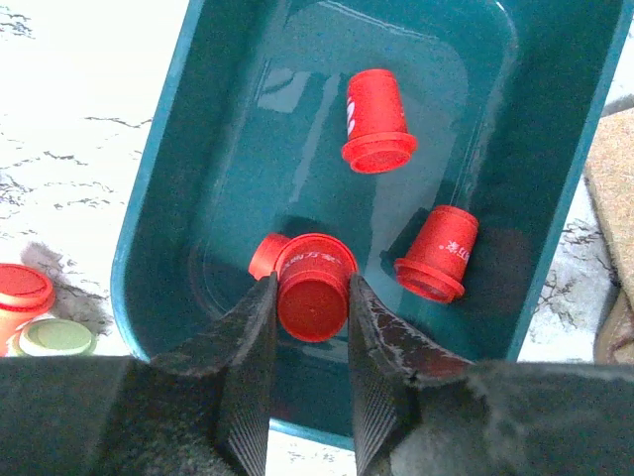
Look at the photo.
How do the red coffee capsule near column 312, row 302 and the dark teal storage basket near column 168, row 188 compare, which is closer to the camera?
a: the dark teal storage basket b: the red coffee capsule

b: the red coffee capsule

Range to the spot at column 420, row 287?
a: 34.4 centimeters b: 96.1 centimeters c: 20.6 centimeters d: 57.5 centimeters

c: 20.6 centimeters

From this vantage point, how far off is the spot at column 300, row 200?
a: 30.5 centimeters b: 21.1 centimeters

b: 21.1 centimeters

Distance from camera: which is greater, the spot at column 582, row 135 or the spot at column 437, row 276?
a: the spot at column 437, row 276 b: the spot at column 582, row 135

a: the spot at column 437, row 276

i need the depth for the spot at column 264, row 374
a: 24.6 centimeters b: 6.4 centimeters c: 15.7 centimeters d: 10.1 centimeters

d: 10.1 centimeters

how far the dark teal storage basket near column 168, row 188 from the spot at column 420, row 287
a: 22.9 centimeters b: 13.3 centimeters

b: 13.3 centimeters

